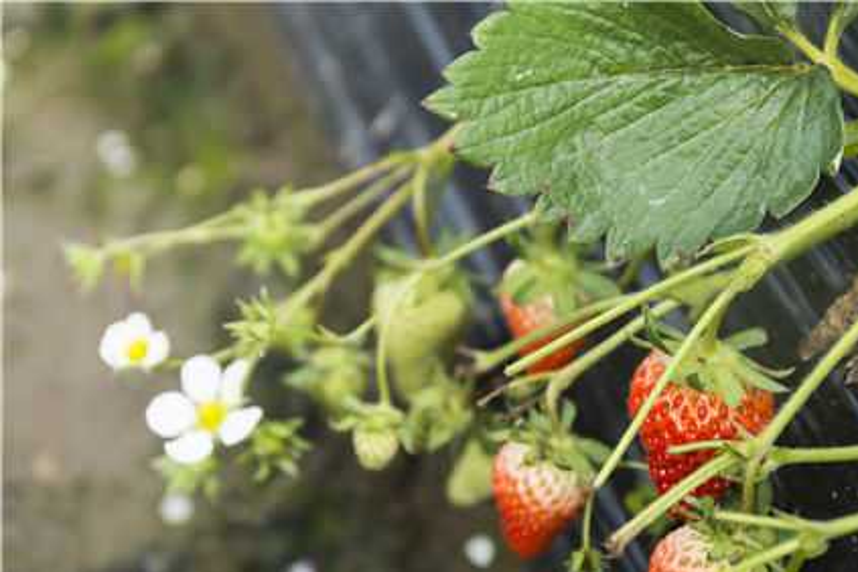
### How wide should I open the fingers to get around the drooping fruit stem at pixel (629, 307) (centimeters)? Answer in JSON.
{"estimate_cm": 0.3}

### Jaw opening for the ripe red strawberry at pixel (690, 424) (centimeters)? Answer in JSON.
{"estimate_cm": 2.9}

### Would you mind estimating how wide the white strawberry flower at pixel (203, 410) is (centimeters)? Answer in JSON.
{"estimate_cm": 2.9}

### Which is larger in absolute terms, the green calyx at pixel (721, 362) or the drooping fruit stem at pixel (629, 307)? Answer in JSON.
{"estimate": "drooping fruit stem"}

